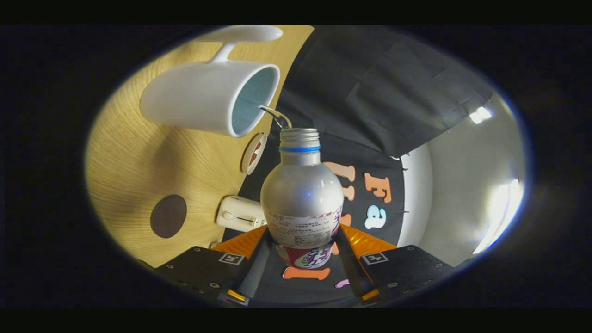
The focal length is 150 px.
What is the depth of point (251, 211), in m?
0.48
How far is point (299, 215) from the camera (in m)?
0.09
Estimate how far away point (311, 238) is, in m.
0.10
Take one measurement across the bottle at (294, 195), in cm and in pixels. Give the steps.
Physical size ≈ 5.9 cm
Opposite edges: (261, 188), (342, 206)
Size in the image = √((342 − 261)² + (206 − 188)²) = 83 px
